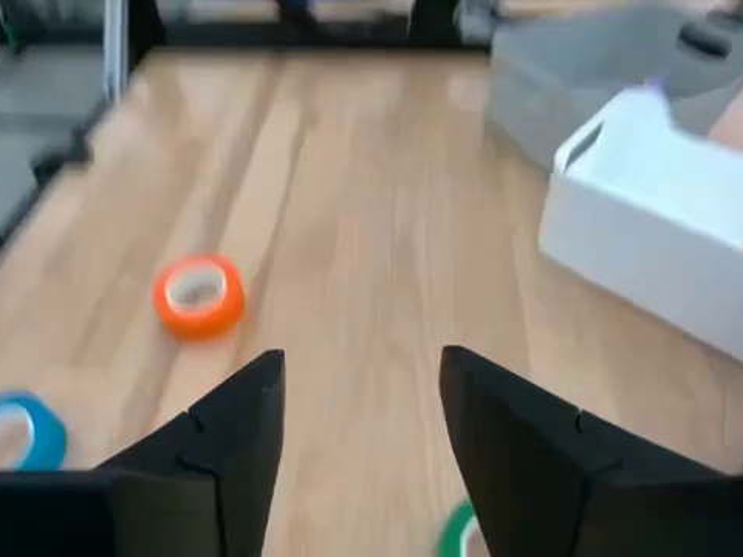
Question: Pick the farther one: the orange tape at <198, 300> or the bin at <688, 229>.
Answer: The orange tape

Question: How much jaw opening does the orange tape at <198, 300> require, in millimetres? A rough figure will do. Say it as you would aloud.
Answer: Sixty millimetres

Question: How far does the blue tape roll at <48, 432> lie from the point of view of this shot, in millimetres? A rough figure will do. Say it as you would aloud.
Answer: Two hundred ninety-two millimetres

